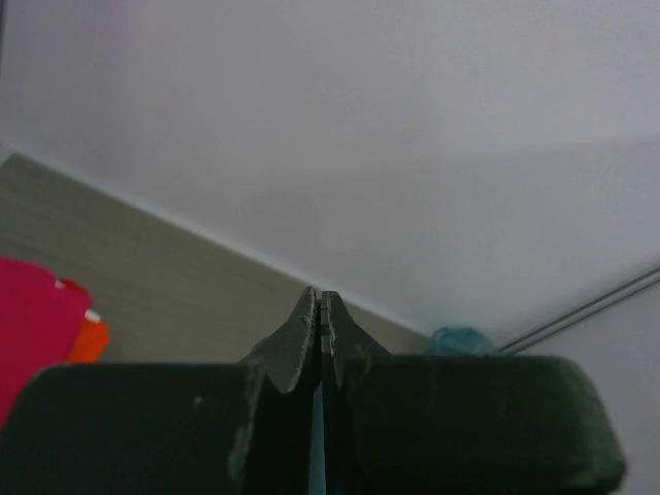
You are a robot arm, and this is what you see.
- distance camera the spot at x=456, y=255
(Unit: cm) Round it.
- Close to 83 cm.
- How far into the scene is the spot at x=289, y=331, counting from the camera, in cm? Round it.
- It's about 10 cm away.
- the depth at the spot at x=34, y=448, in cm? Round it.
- It's about 3 cm away.
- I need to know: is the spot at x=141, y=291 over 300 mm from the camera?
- Yes
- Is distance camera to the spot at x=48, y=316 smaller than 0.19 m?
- No
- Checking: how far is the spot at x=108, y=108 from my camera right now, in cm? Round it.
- That's 61 cm.
